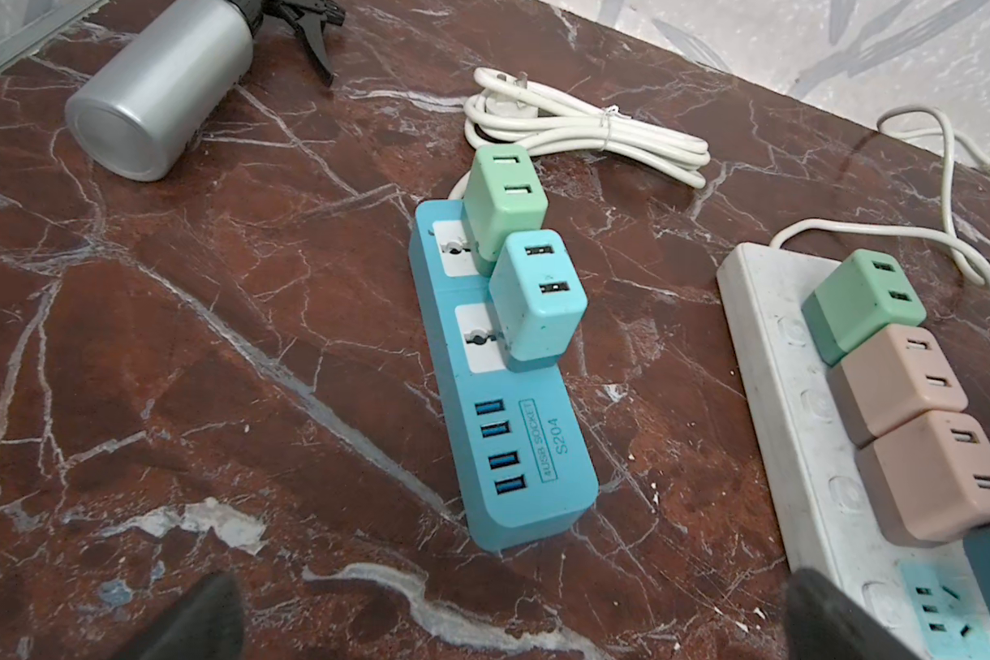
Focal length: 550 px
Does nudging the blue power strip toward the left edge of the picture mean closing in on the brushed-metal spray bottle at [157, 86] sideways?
yes
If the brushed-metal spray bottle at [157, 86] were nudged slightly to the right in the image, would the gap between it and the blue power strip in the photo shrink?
yes
